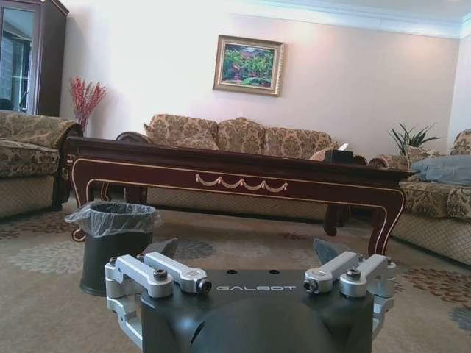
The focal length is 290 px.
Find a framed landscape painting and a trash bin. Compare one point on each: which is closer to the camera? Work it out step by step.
Framed landscape painting: at (249, 64), depth ~ 343.4 cm
Trash bin: at (118, 229), depth ~ 86.2 cm
Compare the depths: 86.2 < 343.4
Closer: trash bin
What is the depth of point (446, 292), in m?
1.193
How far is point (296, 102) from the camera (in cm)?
348.2
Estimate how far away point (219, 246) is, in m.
1.556
